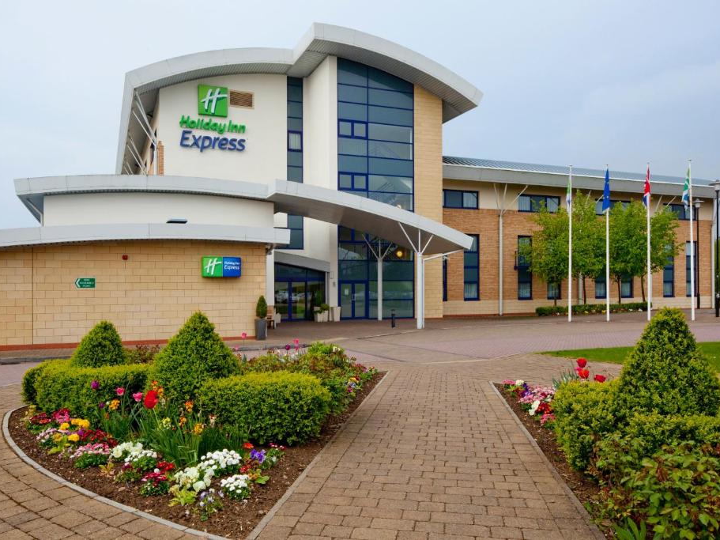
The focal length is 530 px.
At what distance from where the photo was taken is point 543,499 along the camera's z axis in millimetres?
4950

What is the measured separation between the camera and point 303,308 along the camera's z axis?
3080 cm

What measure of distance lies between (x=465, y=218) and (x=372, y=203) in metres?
14.8

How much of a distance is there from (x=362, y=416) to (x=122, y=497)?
13.0ft

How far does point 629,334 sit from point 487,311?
1499 cm

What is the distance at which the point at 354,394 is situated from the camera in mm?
9234

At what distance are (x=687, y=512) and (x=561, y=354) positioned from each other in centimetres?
1225

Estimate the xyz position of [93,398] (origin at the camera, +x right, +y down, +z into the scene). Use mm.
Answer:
(-3426, 1656, 6744)

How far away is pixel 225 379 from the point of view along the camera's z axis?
21.6 feet

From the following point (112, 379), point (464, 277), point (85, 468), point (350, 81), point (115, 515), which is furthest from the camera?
point (464, 277)

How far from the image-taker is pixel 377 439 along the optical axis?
22.5 ft

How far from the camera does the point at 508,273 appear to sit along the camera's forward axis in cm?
3731

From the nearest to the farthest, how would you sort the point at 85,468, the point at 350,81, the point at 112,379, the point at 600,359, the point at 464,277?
the point at 85,468, the point at 112,379, the point at 600,359, the point at 350,81, the point at 464,277

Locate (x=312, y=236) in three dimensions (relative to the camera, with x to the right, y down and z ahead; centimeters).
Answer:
(-278, -194, 3089)

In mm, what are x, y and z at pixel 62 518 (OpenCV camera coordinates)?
(-2487, 2071, 4372)

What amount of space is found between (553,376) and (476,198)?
86.7 ft

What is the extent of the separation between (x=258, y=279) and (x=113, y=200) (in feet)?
20.8

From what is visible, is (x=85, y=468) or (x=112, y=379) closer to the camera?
(x=85, y=468)

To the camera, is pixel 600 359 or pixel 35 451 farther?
pixel 600 359

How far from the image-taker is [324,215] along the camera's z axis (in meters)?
26.1

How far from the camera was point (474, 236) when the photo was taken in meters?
36.5

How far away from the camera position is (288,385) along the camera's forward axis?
6.28 metres

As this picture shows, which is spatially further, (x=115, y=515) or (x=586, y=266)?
(x=586, y=266)
